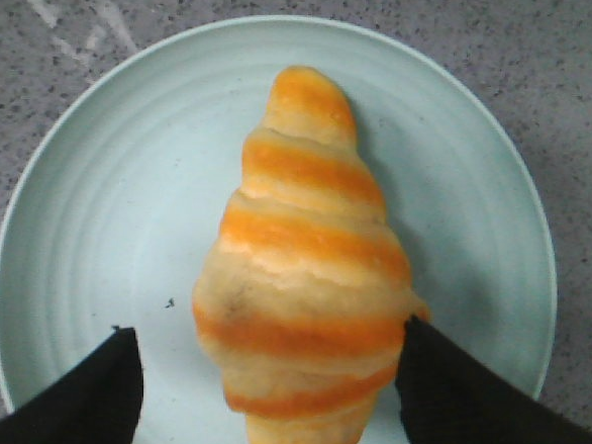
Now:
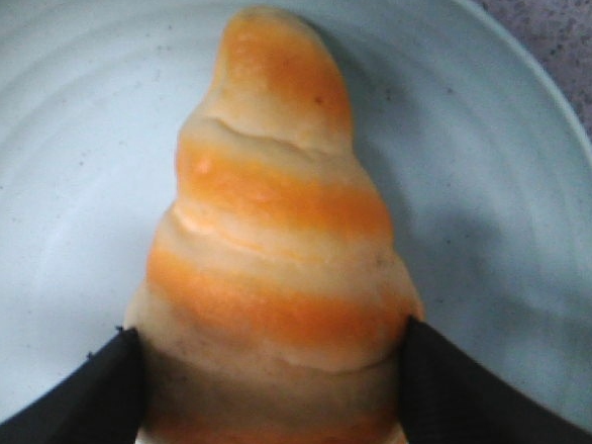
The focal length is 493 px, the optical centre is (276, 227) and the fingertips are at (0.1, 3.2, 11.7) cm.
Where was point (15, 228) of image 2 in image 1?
[128, 207]
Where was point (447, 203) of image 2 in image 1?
[429, 207]
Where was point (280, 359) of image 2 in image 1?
[309, 272]
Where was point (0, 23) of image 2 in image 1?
[141, 72]
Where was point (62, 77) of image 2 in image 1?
[170, 108]
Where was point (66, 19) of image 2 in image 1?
[178, 72]
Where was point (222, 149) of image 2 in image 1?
[275, 142]
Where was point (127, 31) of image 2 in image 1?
[213, 81]
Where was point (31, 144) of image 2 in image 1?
[146, 151]
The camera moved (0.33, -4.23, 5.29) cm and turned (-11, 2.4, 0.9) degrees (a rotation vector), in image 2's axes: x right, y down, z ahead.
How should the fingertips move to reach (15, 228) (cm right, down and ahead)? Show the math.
Same point in image 1: (128, 207)
Lens distortion: small
Without the rotation = (128, 207) rotated by (11, -2.4, -0.9) degrees = (100, 112)
Parallax in y = 112 − 228 = -116 px
Pixels from centre = 112 − 227 = -115 px
Depth = (focal length × move down − pixels from centre × move ahead) / parallax = (493 × (-4.23) − (-115) × 5.29) / (-116) = (-2085.39 − (-608.35)) / (-116) = -1477.04 / (-116) = 12.7 cm
Right of the camera = (x − centre x) × depth / focal length = (15 − 276) × 12.7 / 493 = -6.7 cm
Down from the camera = (y − centre y) × depth / focal length = (228 − 227) × 12.7 / 493 = 0.0 cm
Offset = (right, down, depth) − fingertips = (-6.7, 0.0, 12.7) − (0.1, 3.2, 11.7) = (-6.8, -3.2, 1.0) cm
Between the fingers? no
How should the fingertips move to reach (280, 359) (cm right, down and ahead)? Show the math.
Same point in image 1: (309, 272)
Lens distortion: small
Without the rotation = (309, 272) rotated by (11, -2.4, -0.9) degrees = (288, 177)
Parallax in y = 177 − 359 = -182 px
Pixels from centre = 177 − 227 = -50 px
Depth = (focal length × move down − pixels from centre × move ahead) / parallax = (493 × (-4.23) − (-50) × 5.29) / (-182) = (-2085.39 − (-264.5)) / (-182) = -1820.89 / (-182) = 10.0 cm
Right of the camera = (x − centre x) × depth / focal length = (280 − 276) × 10.0 / 493 = 0.1 cm
Down from the camera = (y − centre y) × depth / focal length = (359 − 227) × 10.0 / 493 = 2.7 cm
Offset = (right, down, depth) − fingertips = (0.1, 2.7, 10.0) − (0.1, 3.2, 11.7) = (0.0, -0.5, -1.7) cm
Between the fingers? maybe
